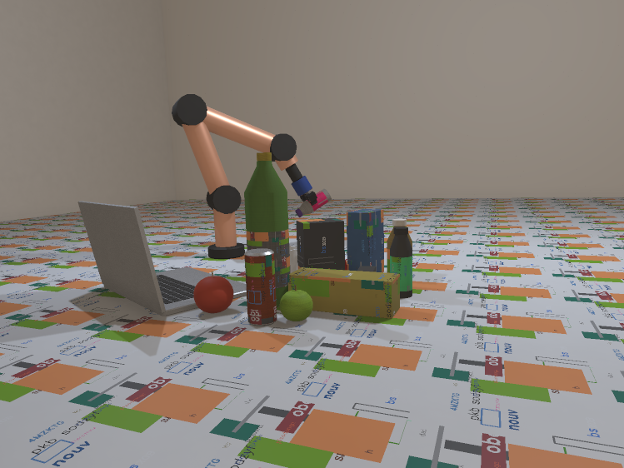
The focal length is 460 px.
Query: Checking: how far is the box at <321, 243> from my camera right now in cm? Round it. Spell it out.
Result: ninety-nine centimetres
Query: Can you tell how far the bottle at <402, 261> is from the camera in cm? Round it. Spell it out.
Result: ninety-six centimetres
Query: The spot at pixel <561, 334> is how far from the camera in cm? Round it. Spell it out.
Result: seventy-five centimetres
Query: What is the Euclidean distance between the spot at pixel <161, 381> and the spot at pixel <157, 283> in cm? Round it. Spell it out.
Result: twenty-nine centimetres
